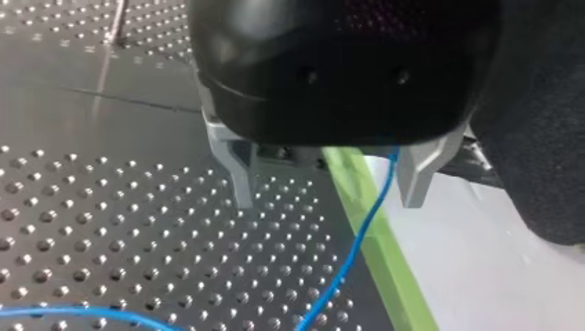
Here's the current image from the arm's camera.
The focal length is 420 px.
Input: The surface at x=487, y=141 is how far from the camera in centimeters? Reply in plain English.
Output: In camera coordinates, the surface at x=487, y=141 has a depth of 64.1cm.
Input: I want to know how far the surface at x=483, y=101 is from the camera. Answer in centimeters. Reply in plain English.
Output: In this image, the depth of the surface at x=483, y=101 is roughly 67.6cm.
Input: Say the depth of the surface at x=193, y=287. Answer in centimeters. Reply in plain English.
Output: From the viewpoint of this photo, the surface at x=193, y=287 is 27.7cm away.
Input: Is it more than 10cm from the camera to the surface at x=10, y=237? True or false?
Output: True
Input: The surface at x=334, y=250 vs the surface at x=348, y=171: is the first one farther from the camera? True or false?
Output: False
